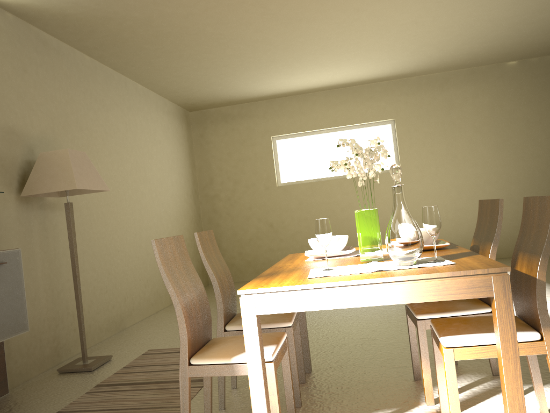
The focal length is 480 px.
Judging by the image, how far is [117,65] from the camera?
555 centimetres

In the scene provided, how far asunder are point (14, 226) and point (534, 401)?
3.71 m

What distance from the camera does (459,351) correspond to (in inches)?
76.7

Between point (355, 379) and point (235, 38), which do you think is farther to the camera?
point (235, 38)

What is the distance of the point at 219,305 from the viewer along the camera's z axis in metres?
2.70

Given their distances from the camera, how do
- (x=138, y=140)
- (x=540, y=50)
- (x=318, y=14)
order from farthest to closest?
(x=540, y=50)
(x=138, y=140)
(x=318, y=14)

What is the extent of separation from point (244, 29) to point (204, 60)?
97 cm

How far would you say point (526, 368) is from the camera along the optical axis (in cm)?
280

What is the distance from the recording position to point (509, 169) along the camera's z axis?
7.33 meters

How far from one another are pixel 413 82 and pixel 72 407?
21.6 ft

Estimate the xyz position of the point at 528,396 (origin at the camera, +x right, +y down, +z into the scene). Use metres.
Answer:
(1.30, 0.97, 2.43)

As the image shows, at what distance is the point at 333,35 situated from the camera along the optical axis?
17.6ft

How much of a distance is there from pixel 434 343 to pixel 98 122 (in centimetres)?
425

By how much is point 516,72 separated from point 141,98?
561 centimetres

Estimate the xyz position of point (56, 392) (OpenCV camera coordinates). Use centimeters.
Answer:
(-154, 131, 336)

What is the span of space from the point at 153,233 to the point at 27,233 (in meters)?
2.40

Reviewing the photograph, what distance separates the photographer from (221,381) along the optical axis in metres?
2.70

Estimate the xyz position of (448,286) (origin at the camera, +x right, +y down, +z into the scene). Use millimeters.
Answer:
(628, 288, 1721)

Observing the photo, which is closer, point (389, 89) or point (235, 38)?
point (235, 38)

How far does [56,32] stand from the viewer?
176 inches

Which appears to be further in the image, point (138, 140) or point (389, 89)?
point (389, 89)

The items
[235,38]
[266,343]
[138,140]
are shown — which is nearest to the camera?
[266,343]

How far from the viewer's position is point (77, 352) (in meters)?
4.36
